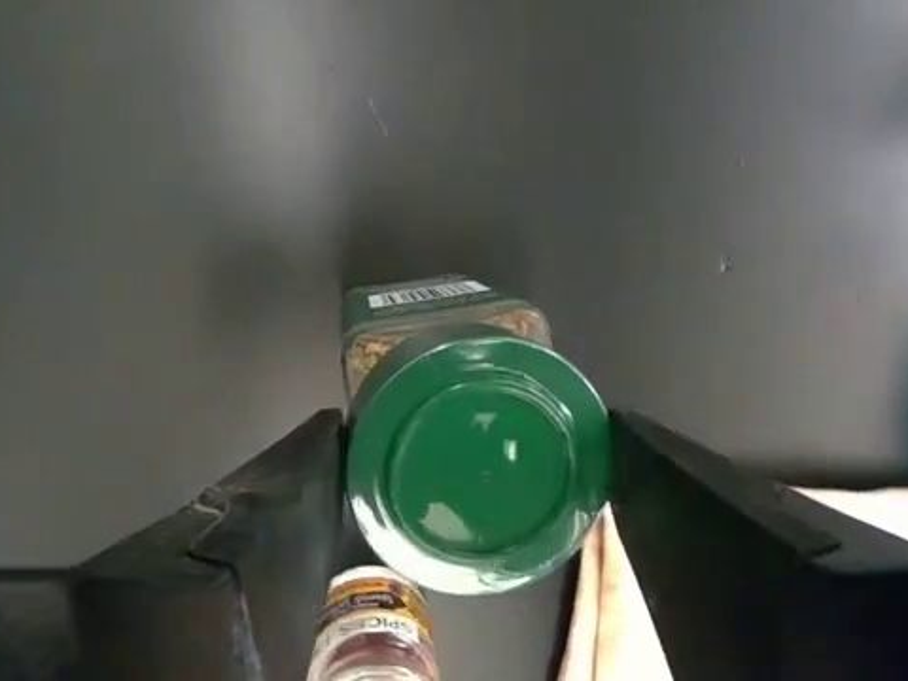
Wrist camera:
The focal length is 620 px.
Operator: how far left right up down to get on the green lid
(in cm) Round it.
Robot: Left 0 cm and up 1 cm.
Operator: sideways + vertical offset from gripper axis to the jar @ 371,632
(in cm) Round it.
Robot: Left 3 cm and down 9 cm.
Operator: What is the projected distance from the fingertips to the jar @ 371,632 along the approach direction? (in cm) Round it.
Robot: 4 cm.
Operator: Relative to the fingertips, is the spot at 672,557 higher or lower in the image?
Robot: Lower.
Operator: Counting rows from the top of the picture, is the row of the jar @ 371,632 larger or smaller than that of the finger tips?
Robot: Larger.
